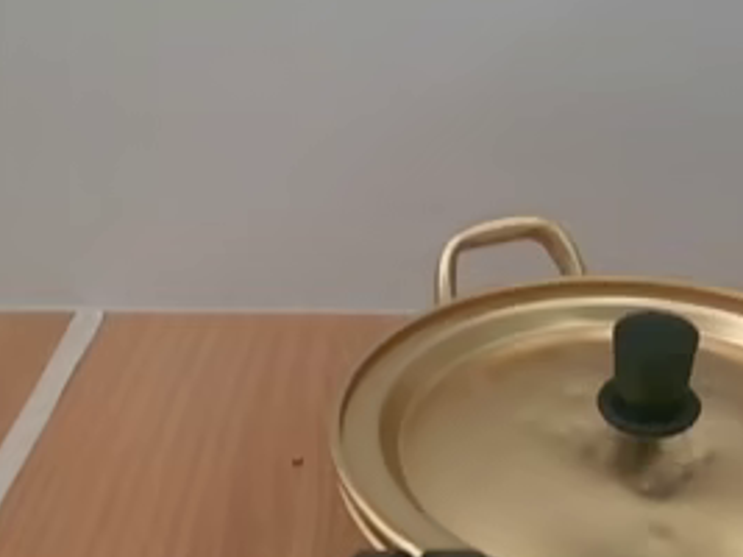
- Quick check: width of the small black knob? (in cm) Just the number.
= 2.1
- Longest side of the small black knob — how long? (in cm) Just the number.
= 3.5
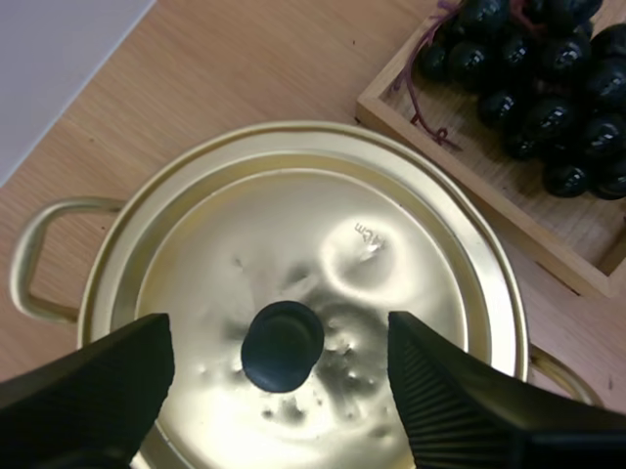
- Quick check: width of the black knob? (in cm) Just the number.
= 2.5
